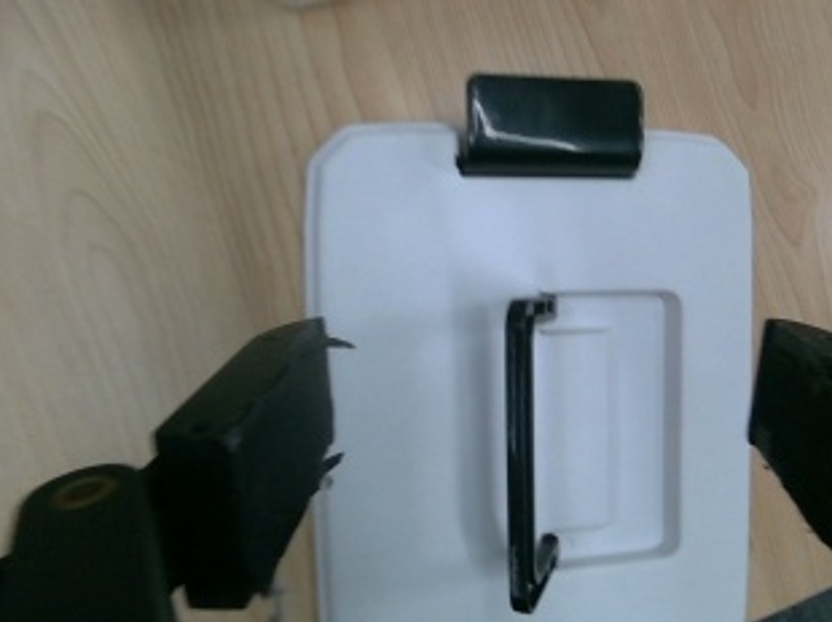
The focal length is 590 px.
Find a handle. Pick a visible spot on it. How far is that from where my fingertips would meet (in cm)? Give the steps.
Where the fingertips would meet: pixel (541, 355), depth ≈ 11.2 cm
Handle: pixel (524, 454), depth ≈ 19.6 cm
Ahead = object depth - fingertip depth = 19.6 - 11.2 = 8.4 cm
Right of the fingertips ≈ 0.1 cm
Down from the fingertips ≈ 3.8 cm
Straight-line distance = sqrt(ahead^2 + right^2 + down^2) = sqrt(8.4^2 + 0.1^2 + 3.8^2) = 9.2 cm
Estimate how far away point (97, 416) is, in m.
0.223
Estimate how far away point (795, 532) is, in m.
0.280
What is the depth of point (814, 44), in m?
0.265
